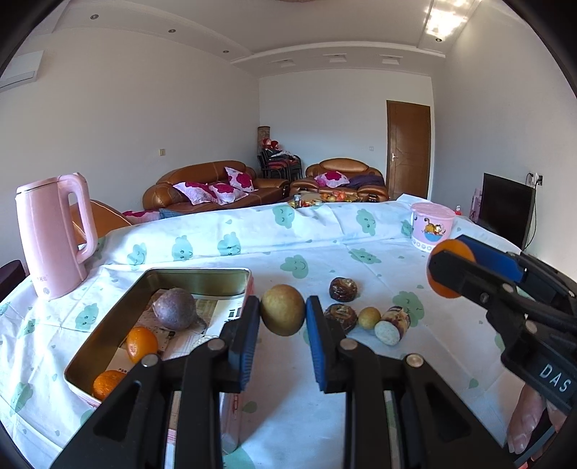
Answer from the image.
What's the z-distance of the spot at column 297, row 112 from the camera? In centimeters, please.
It's 382.4 cm away.

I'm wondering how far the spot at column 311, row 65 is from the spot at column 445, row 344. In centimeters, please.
approx 470.0 cm

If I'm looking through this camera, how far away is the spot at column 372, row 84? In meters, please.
It's about 3.101 m away.

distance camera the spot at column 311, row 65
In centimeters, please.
Estimated at 317.2 cm.

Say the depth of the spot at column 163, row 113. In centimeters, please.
The camera is 211.3 cm from the spot at column 163, row 113.

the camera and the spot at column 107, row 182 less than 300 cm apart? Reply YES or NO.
YES.

